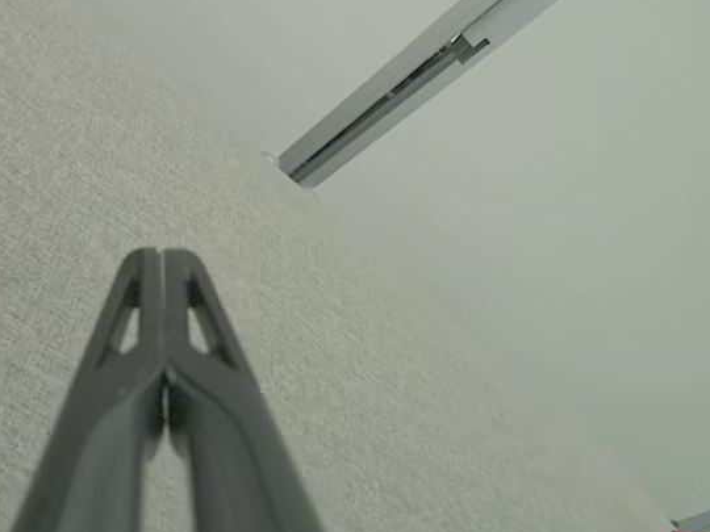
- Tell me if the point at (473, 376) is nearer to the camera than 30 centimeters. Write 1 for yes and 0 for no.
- 0
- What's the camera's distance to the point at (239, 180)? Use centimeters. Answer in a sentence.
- The estimated depth of the point at (239, 180) from the camera is 38.1 centimeters.
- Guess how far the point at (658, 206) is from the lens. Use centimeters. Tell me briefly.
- The point at (658, 206) sits 92.8 centimeters from the camera.
